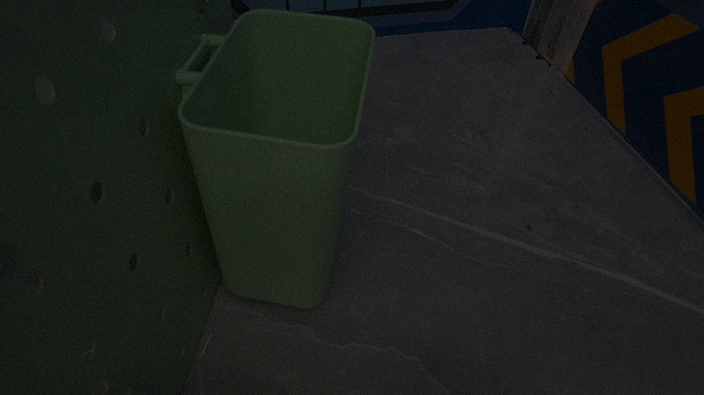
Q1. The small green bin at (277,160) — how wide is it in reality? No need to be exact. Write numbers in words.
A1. Fifty-five millimetres.

